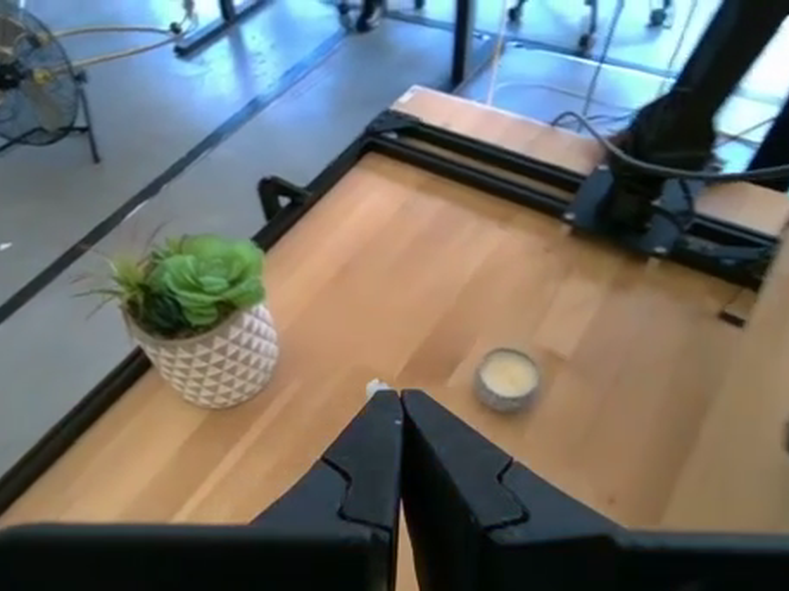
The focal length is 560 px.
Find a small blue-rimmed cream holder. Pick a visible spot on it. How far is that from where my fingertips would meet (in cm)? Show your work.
Where the fingertips would meet: pixel (395, 414), depth ~ 11.0 cm
Small blue-rimmed cream holder: pixel (508, 377), depth ~ 55.0 cm
Ahead = object depth - fingertip depth = 55.0 - 11.0 = 44.0 cm
Right of the fingertips ~ 15.2 cm
Down from the fingertips ~ 4.1 cm
Straight-line distance = sqrt(ahead**2 + right**2 + down**2) = sqrt(44.0**2 + 15.2**2 + 4.1**2) = 46.7 cm
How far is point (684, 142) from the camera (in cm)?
54.7
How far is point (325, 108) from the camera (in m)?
2.399
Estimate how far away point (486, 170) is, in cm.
77.2
